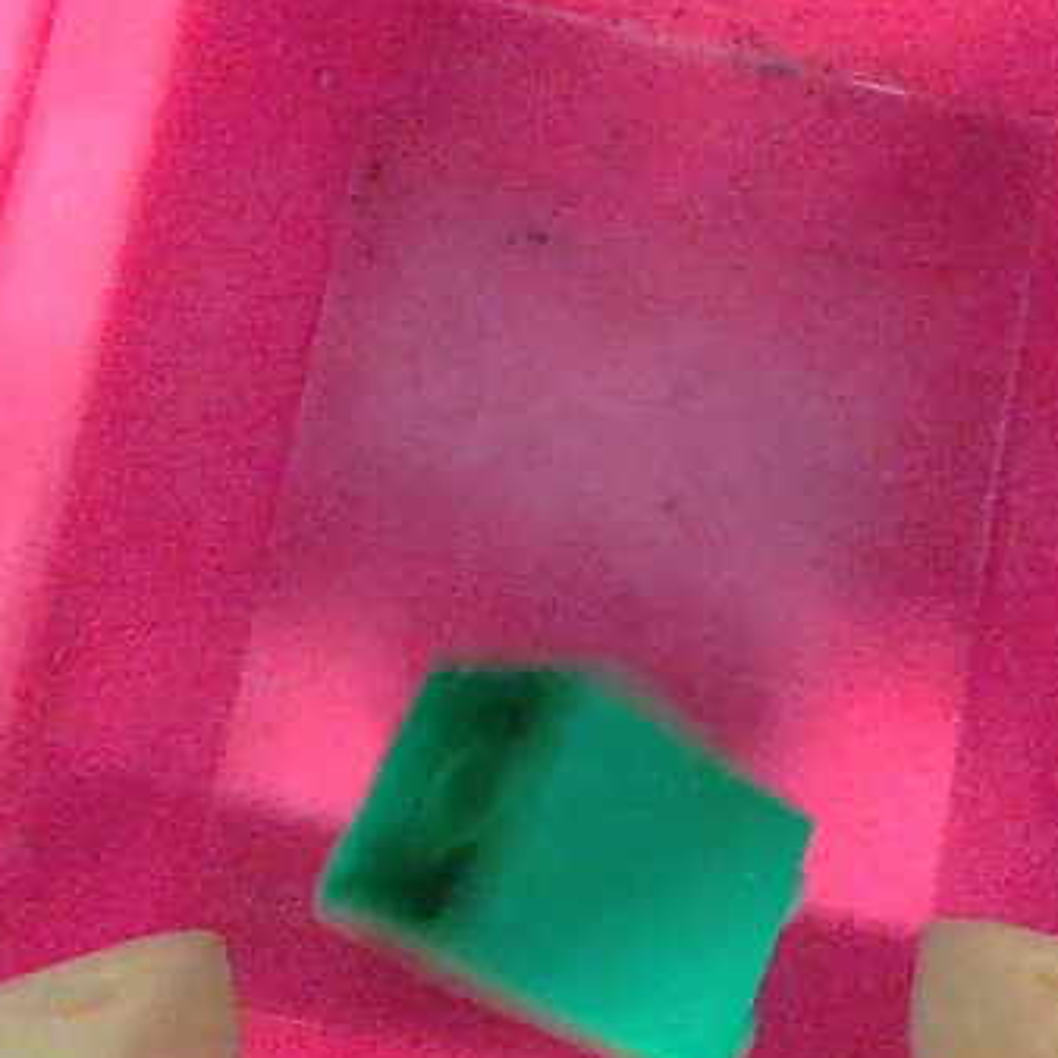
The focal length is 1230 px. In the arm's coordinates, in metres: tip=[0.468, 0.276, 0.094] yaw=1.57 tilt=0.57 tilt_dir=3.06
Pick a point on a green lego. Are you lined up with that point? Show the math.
Green lego: at (598, 905)
Going straight down, the gripper lands at: (561, 929)
Gap right in the image ≈ 0.004 m
Gap up in the image ≈ 0.001 m
Image right, in the arm's axes = (cos(yaw), sin(yaw)) = (cos(1.57), sin(1.57)) = (0.001, 1.000)
Image up, in the arm's axes = (-sin(yaw), cos(yaw)) = (-1.000, 0.001)
Move = gap right × image right + gap up × image up = 0.004 × (0.001, 1.000) + 0.001 × (-1.000, 0.001) = (-0.001, 0.004) m
New position = tip + move = (0.468, 0.276) + (-0.001, 0.004) = (0.467, 0.280) m
Length of the move = √((-0.001)² + 0.004²) = 0.004 m
Lined up (within 0.02 m)? 0.004 < 0.02, so yes
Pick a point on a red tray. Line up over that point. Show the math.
Red tray: at (890, 262)
Going straight down, the gripper lands at: (561, 929)
Gap right in the image ≈ 0.050 m
Gap up in the image ≈ 0.081 m
Image right, in the arm's axes = (cos(yaw), sin(yaw)) = (cos(1.57), sin(1.57)) = (0.001, 1.000)
Image up, in the arm's axes = (-sin(yaw), cos(yaw)) = (-1.000, 0.001)
Move = gap right × image right + gap up × image up = 0.050 × (0.001, 1.000) + 0.081 × (-1.000, 0.001) = (-0.081, 0.050) m
New position = tip + move = (0.468, 0.276) + (-0.081, 0.050) = (0.387, 0.326) m
Length of the move = √((-0.081)² + 0.050²) = 0.095 m
Already lined up (within 0.02 m)? 0.095 ≥ 0.02, so no
